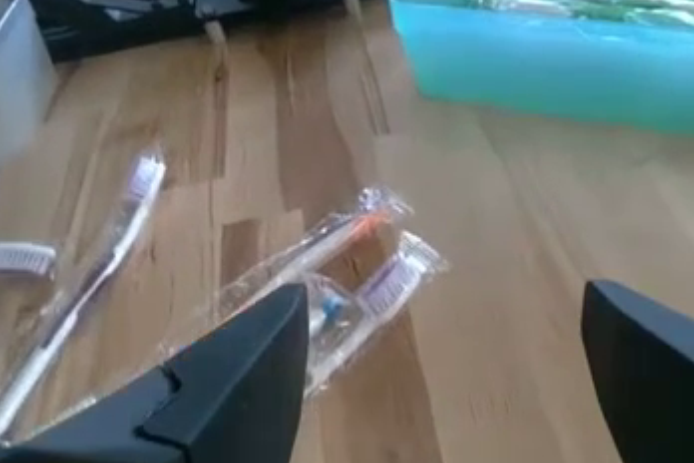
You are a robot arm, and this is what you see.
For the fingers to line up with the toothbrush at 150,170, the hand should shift 15 centimetres to the left.
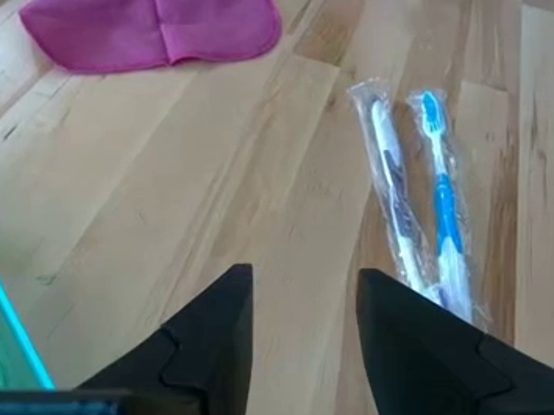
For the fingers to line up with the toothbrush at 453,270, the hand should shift 9 centimetres to the right.
